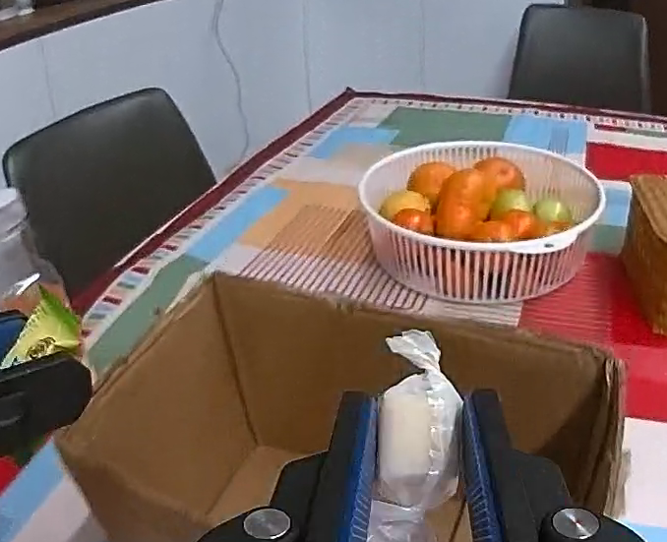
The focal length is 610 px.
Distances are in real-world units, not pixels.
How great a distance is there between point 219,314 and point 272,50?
1.672 metres

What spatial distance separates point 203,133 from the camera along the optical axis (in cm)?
159.6

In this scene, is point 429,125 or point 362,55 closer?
point 429,125

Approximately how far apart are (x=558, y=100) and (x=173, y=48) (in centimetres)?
102.8

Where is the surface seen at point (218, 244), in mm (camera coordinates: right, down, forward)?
(-133, -30, 695)

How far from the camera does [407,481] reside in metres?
0.112

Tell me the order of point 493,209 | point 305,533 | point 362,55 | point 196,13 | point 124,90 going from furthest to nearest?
point 362,55 → point 196,13 → point 124,90 → point 493,209 → point 305,533

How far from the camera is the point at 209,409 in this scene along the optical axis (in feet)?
1.200

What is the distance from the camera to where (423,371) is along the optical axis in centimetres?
12.4

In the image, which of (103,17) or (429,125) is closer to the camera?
(429,125)

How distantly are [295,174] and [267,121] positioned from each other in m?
1.115

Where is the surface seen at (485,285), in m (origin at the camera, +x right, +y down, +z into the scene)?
(0.138, 0.014, 0.542)

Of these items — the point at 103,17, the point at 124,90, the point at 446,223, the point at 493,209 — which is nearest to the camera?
the point at 446,223

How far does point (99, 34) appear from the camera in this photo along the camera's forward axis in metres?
1.183

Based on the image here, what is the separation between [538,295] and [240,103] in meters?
1.377

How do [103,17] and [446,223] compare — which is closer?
[446,223]

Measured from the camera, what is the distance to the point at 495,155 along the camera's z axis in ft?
2.338

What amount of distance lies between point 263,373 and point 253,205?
0.428 meters

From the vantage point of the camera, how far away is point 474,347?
0.293 meters

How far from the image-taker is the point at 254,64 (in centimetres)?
176.9

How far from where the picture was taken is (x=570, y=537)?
0.072 meters

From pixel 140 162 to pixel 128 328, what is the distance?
487 mm

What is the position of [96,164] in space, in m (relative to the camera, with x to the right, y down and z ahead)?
(-0.384, -0.165, 0.915)
